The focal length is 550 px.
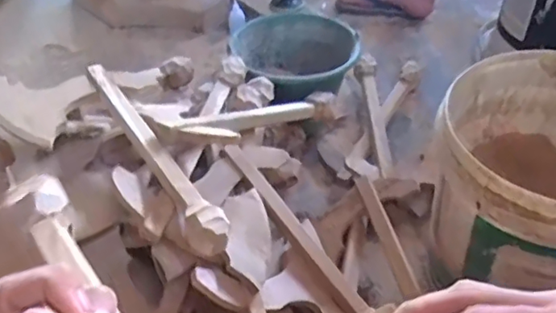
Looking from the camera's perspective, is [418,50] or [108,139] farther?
[418,50]

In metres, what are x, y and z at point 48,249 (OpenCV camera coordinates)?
(-0.180, 0.073, 0.433)

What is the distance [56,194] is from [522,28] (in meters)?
1.013

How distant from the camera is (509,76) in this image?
0.775m

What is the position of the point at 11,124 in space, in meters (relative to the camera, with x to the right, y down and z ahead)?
(-0.364, -0.044, 0.750)

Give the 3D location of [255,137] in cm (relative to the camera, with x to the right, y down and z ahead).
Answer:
(-3.6, -3.0, 90.1)

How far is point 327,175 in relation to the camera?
3.540 feet

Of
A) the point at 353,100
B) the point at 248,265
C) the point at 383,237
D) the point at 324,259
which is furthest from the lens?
the point at 353,100

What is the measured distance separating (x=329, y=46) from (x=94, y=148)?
54.4 cm

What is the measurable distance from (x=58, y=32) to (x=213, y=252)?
42.21 inches

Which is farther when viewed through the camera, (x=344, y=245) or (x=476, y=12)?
(x=476, y=12)

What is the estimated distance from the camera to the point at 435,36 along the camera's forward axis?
1.442m

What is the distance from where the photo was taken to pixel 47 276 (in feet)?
0.752

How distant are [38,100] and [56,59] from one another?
678 millimetres

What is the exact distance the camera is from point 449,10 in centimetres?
150.3

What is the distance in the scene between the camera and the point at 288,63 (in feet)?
3.944

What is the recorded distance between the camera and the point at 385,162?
102.8cm

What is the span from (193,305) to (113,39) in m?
0.923

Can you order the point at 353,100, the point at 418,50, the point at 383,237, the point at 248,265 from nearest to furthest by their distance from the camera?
1. the point at 248,265
2. the point at 383,237
3. the point at 353,100
4. the point at 418,50

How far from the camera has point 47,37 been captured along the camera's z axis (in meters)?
1.472

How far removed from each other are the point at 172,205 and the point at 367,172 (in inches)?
16.93

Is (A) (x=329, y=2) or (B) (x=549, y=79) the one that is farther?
(A) (x=329, y=2)

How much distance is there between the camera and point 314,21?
114.4cm
